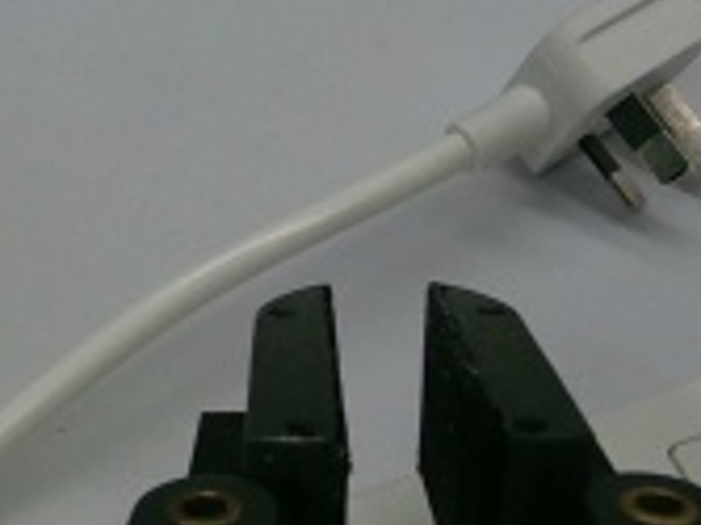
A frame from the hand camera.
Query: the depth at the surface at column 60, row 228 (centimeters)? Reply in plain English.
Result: The range from the camera to the surface at column 60, row 228 is 19.6cm.
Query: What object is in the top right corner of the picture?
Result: A power plug
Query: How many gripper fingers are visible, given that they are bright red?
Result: Two, but they are black
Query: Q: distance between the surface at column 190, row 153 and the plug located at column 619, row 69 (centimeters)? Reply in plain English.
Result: The distance separating the surface at column 190, row 153 and the plug located at column 619, row 69 is roughly 9.4cm.
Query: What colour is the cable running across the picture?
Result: The cable is white.
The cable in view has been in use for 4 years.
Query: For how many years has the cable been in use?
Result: The cable has been in use for 4 years.
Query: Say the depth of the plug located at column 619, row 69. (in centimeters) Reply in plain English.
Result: Measured from the camera, the plug located at column 619, row 69 is 16.3cm away.
